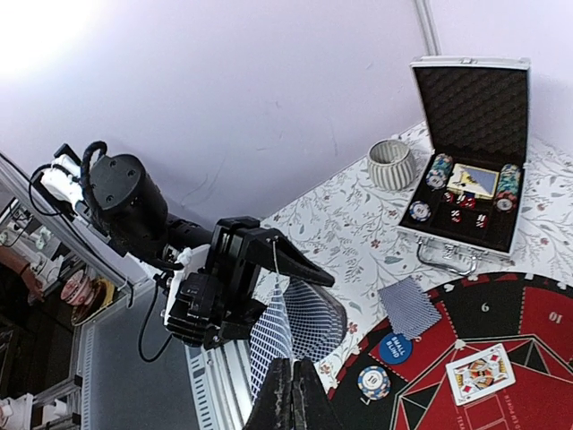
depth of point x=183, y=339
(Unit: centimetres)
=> about 16.4 cm
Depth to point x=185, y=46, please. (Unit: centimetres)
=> about 51.3 cm
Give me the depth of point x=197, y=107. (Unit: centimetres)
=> about 59.3 cm
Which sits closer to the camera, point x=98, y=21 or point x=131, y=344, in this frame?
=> point x=98, y=21
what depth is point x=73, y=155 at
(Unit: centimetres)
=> about 41.5 cm
